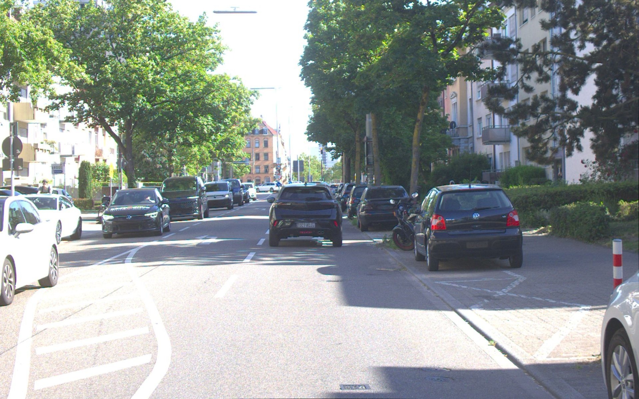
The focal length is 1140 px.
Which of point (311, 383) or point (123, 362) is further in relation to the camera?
point (123, 362)

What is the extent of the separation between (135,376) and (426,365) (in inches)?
95.3

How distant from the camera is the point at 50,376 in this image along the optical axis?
8.99m

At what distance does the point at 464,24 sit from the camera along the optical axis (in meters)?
26.1

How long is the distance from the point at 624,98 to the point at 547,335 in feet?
58.7

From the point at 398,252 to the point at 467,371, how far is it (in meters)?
15.5

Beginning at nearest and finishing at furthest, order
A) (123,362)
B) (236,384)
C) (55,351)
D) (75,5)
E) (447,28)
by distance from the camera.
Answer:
(236,384) → (123,362) → (55,351) → (447,28) → (75,5)

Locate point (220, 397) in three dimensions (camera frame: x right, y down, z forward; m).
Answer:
(-0.69, 1.43, 8.11)

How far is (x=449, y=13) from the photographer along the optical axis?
1026 inches

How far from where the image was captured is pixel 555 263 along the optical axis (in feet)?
64.9

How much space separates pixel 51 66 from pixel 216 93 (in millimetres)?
23302

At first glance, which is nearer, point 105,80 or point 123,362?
point 123,362

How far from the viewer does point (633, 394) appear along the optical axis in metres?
6.66

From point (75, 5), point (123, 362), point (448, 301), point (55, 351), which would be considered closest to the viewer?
point (123, 362)

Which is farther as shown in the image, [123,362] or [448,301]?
[448,301]

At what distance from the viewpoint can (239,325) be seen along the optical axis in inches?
485

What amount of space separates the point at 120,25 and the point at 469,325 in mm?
42339

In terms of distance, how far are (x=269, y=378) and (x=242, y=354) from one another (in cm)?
130

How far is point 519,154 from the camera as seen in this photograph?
72.9 m

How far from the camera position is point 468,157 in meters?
76.9

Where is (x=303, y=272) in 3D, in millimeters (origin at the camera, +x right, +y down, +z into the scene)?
(-245, 1306, 19399)

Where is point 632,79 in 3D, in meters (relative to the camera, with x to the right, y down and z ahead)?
(7.56, -2.77, 27.36)

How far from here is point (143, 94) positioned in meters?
54.1
